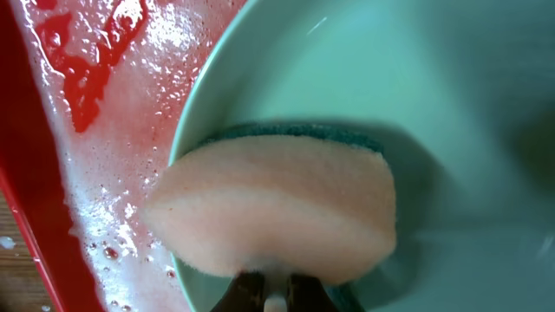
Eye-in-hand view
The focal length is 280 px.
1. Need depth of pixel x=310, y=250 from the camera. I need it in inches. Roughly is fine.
3 inches
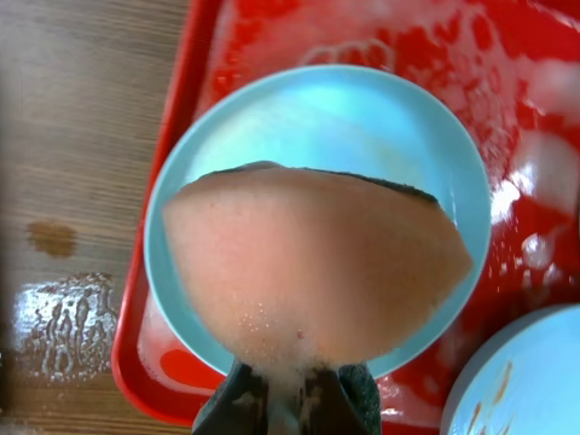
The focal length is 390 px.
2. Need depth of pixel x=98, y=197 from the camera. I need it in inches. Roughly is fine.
8 inches
